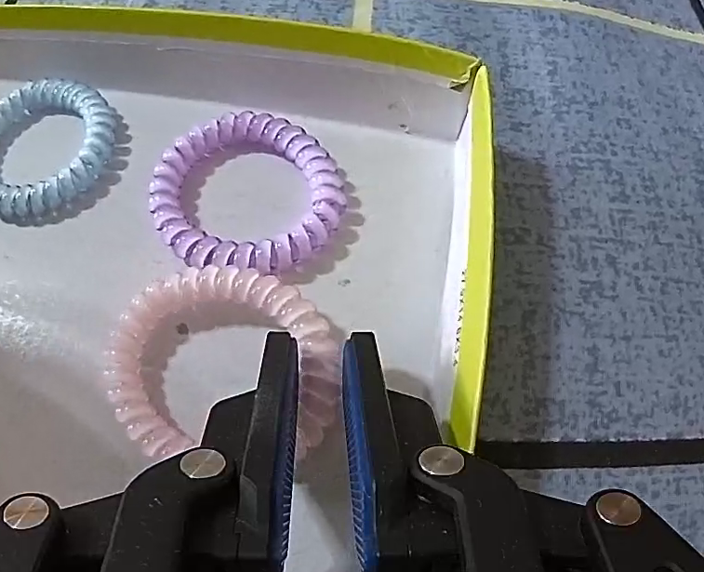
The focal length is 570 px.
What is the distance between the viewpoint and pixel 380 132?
16.6cm

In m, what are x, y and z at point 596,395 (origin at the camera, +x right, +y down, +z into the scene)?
(0.062, 0.029, 0.135)

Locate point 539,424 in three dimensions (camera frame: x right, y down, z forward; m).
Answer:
(0.046, 0.035, 0.132)

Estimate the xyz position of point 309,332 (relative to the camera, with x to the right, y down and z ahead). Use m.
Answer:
(-0.010, 0.011, 0.138)

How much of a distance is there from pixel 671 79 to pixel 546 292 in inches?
4.43

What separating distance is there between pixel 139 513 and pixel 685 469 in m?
0.130

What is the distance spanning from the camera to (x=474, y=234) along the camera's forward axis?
12.2 centimetres

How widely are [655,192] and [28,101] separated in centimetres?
20.6

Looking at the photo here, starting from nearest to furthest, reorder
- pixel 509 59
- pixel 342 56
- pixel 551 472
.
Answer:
pixel 551 472 < pixel 342 56 < pixel 509 59

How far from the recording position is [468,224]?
0.426 ft

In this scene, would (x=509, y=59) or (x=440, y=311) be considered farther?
(x=509, y=59)

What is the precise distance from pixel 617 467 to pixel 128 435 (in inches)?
4.65

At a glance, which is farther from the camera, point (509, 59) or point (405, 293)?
point (509, 59)

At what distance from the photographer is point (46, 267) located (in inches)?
5.60

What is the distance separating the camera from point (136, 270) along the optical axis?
0.143 metres

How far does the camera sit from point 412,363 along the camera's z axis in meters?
0.137

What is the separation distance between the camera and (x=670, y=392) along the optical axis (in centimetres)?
13.5

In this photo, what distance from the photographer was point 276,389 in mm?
99

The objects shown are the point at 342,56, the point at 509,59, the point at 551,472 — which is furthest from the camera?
the point at 509,59

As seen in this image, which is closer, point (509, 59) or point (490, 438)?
point (490, 438)

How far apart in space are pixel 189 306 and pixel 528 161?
0.107 meters

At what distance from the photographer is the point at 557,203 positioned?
16.0cm

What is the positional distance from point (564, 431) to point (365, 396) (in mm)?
63
